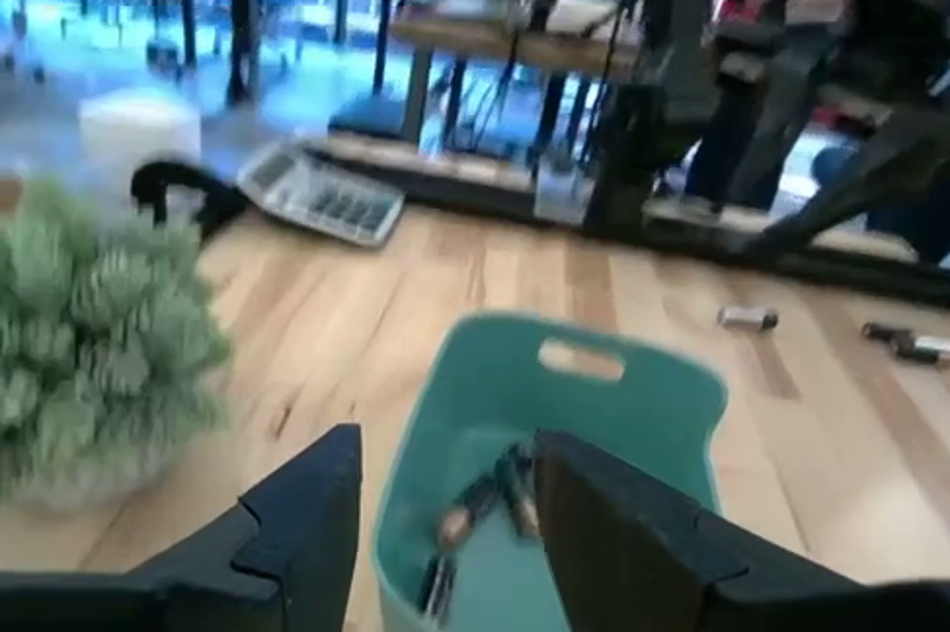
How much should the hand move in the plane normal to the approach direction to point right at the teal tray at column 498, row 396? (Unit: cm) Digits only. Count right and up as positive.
[5.0, -9.8]

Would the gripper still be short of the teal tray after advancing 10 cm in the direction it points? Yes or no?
yes

